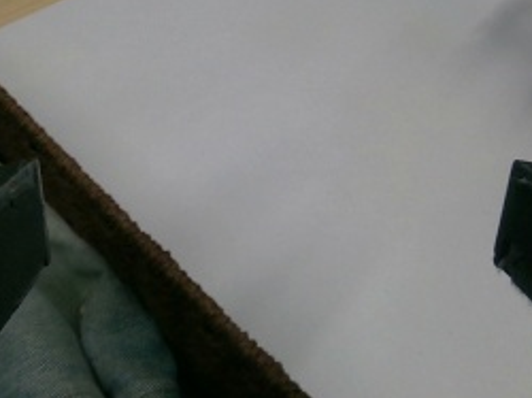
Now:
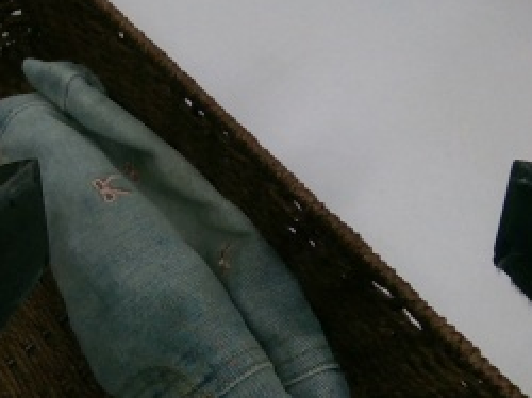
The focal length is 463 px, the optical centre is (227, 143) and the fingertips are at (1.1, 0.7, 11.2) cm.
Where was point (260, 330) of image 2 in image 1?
[102, 374]
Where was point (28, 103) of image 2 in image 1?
out of view
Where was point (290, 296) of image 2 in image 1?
[142, 339]
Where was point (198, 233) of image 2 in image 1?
[61, 278]
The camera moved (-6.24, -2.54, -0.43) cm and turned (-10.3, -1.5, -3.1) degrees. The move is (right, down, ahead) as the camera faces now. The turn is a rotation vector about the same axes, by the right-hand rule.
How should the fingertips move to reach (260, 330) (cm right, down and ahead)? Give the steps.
In image 1: (102, 374)
Lens distortion: small
Corrected for the turn = (102, 374) rotated by (10.3, 1.5, 3.1) degrees = (114, 270)
Parallax in x = 114 - 260 = -146 px
Pixels from centre = 114 - 227 = -113 px
Depth = (focal length * move right - pixels from centre * move ahead) / parallax = (463 * (-6.24) - (-113) * (-0.43)) / (-146) = (-2889.12 - 48.59) / (-146) = -2937.71 / (-146) = 20.1 cm
Right of the camera = (x - centre x) * depth / focal length = (260 - 227) * 20.1 / 463 = 1.4 cm
Down from the camera = (y - centre y) * depth / focal length = (330 - 143) * 20.1 / 463 = 8.1 cm
Offset = (right, down, depth) - fingertips = (1.4, 8.1, 20.1) - (1.1, 0.7, 11.2) = (0.3, 7.4, 8.9) cm
Between the fingers? no
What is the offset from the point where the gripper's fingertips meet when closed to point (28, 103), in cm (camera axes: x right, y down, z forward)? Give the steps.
In image 1: out of view, so can't triangulate
Estimated depth ~ 24.8 cm
Right of the camera = (x - centre x) * depth / focal length = (28 - 227) * 24.8 / 463 = -10.7 cm
Down from the camera = (y - centre y) * depth / focal length = (103 - 143) * 24.8 / 463 = -2.1 cm
Offset = (right, down, depth) - fingertips = (-10.7, -2.1, 24.8) - (1.1, 0.7, 11.2) = (-11.8, -2.8, 13.6) cm
Between the fingers? no
